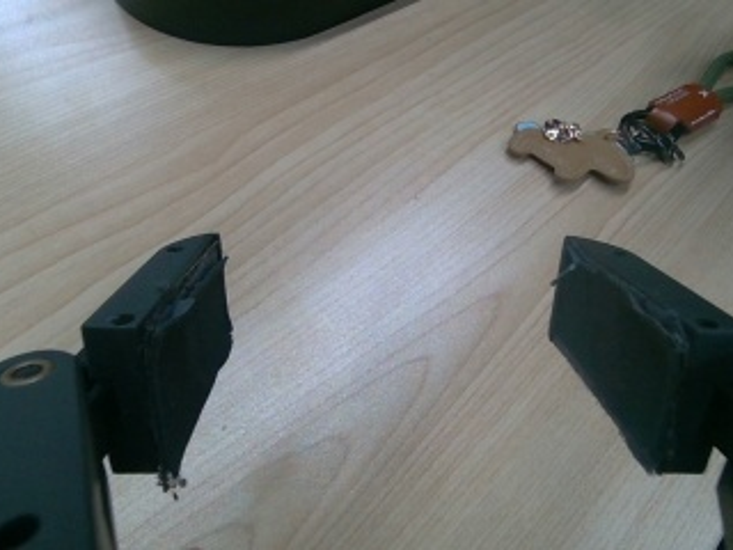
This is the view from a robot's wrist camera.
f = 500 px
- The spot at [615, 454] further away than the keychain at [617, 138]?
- no
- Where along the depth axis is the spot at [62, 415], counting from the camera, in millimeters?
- 62 mm
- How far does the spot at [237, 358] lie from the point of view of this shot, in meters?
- 0.165 m
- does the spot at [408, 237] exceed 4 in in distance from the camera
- yes
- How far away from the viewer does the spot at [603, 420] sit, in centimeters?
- 16.7 cm
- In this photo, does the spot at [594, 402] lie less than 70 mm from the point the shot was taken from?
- no
